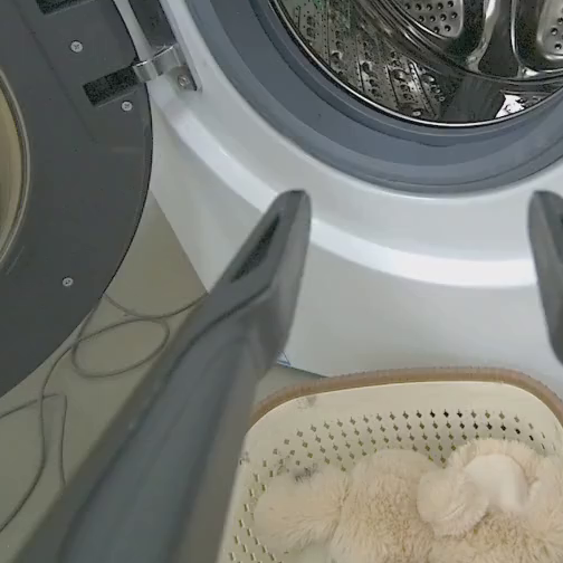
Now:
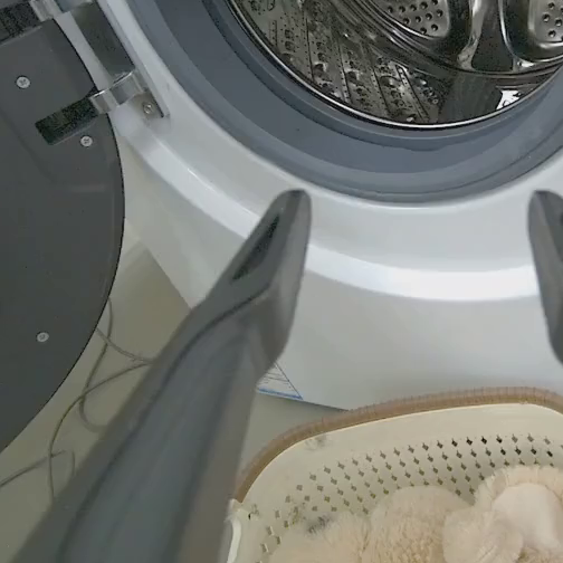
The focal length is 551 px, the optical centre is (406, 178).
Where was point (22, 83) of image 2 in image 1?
[76, 47]
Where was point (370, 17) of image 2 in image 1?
[387, 11]
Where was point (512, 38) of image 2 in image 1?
[520, 46]
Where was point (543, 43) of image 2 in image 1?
[549, 54]
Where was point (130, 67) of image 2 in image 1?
[171, 41]
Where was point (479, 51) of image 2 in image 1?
[487, 56]
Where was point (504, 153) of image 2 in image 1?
[510, 157]
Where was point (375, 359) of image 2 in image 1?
[367, 332]
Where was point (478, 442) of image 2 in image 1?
[454, 415]
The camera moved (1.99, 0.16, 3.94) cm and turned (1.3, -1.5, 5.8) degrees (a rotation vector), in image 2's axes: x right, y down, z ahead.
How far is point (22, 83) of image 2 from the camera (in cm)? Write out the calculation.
In image 1: (76, 47)
Lens distortion: too large to triangulate
Depth by eye ≈ 36.6 cm
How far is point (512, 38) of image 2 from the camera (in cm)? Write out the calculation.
In image 1: (520, 46)
Lens distortion: small
With the camera's turn undone = (520, 46) rotated by (-1.3, 1.5, -5.8) degrees = (521, 47)
Disparity in x = 521 - 512 = 9 px, too small to triangulate
Depth by eye ≈ 70.1 cm
